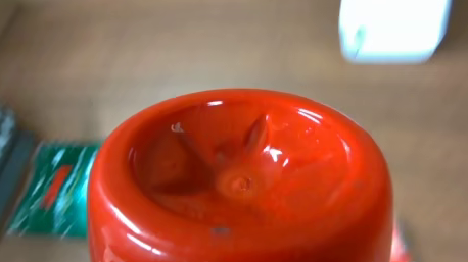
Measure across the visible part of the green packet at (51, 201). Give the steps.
True size ~ 13.5 cm
Edge pixels: (47, 234), (60, 143)
Size in the image = sqrt((60 - 47)**2 + (234 - 143)**2) = 92 px
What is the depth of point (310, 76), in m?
0.375
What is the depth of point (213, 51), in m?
0.455
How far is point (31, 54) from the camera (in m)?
0.669
